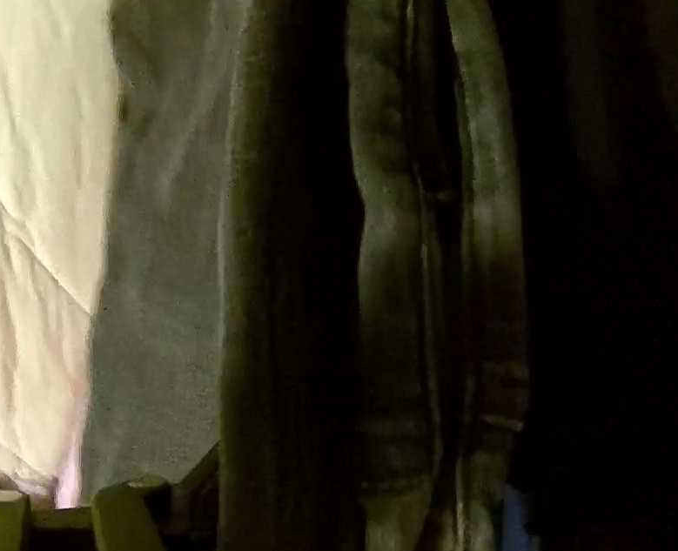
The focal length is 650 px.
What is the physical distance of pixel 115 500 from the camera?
9.5 cm

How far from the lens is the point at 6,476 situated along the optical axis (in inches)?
19.47

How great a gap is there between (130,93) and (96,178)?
0.10m

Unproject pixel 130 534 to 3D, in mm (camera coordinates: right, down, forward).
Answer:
(-30, 37, 84)

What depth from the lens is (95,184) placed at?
392 mm

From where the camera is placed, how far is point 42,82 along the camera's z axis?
350 millimetres

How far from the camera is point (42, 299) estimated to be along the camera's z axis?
420 millimetres

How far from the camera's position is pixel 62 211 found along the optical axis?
1.292ft

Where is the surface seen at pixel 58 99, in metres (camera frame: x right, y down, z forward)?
(-0.172, -0.109, 0.358)

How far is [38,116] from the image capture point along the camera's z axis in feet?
1.18

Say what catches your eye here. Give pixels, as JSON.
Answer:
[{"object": "dark jeans", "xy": [429, 177]}]

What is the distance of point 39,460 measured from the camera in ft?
1.63
